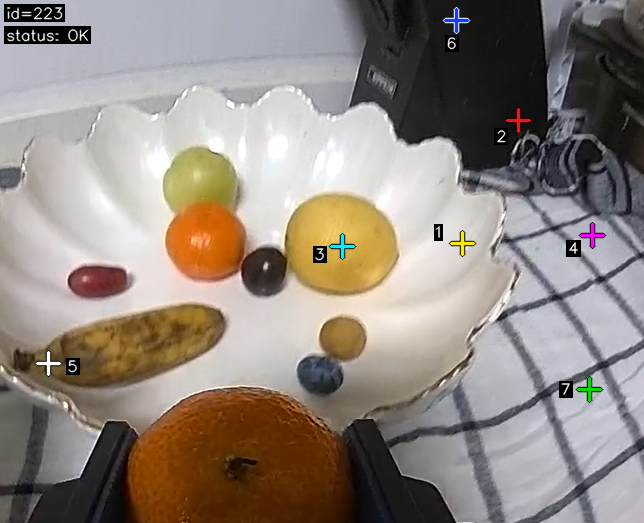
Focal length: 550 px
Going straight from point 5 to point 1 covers 9 inches.
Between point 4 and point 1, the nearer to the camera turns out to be point 1.
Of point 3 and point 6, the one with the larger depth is point 6.
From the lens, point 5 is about 8 inches away.
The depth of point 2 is 17 inches.
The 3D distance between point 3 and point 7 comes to 7 inches.
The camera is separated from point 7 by 11 inches.
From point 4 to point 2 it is 4 inches.
